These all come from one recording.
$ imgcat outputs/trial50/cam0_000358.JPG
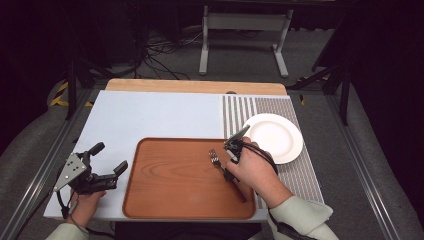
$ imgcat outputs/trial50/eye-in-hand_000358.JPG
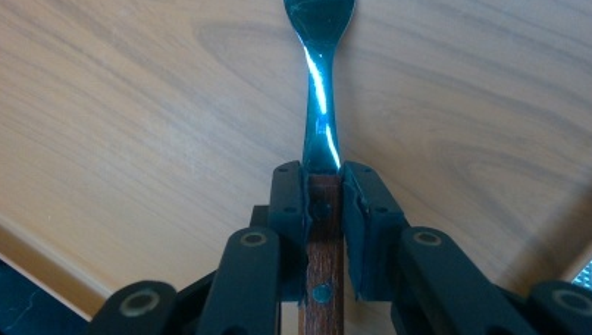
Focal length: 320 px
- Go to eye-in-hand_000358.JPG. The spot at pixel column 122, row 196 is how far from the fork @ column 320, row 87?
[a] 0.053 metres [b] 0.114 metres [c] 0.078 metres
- b
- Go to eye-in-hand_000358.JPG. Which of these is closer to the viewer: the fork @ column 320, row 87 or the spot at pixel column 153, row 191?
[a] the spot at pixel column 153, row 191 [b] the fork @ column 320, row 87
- b
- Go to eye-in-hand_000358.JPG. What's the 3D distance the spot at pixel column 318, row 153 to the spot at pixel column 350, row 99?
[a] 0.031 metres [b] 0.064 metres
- a
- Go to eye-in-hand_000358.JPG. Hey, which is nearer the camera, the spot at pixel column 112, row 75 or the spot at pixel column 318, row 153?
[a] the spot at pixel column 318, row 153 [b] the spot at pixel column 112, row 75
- a
